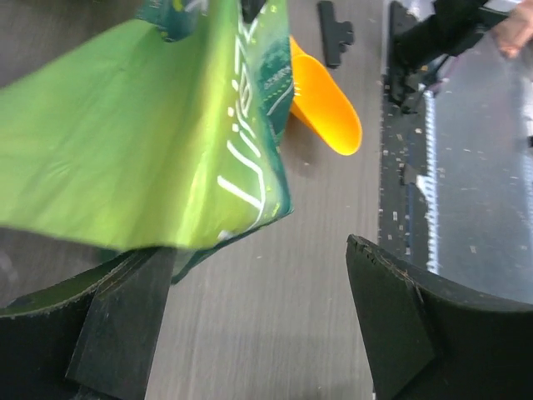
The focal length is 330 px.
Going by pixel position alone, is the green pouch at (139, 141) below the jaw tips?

no

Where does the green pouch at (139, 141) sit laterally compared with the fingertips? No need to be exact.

5 cm to the left

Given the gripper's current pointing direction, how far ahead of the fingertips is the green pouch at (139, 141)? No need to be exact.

around 2 cm

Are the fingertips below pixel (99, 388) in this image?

no

